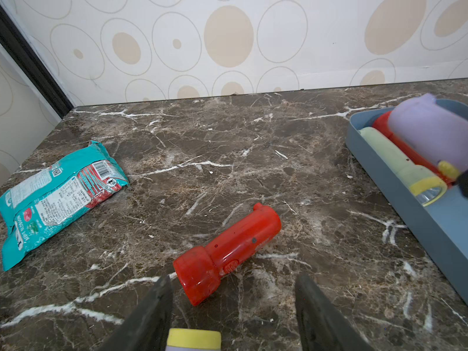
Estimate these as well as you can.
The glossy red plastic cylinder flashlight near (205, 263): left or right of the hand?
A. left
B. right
A.
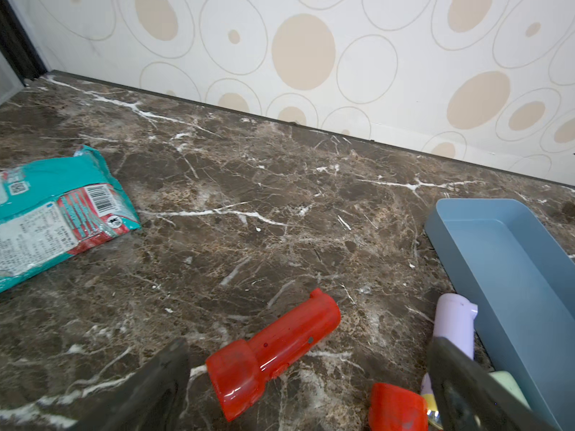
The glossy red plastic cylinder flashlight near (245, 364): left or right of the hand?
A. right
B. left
B.
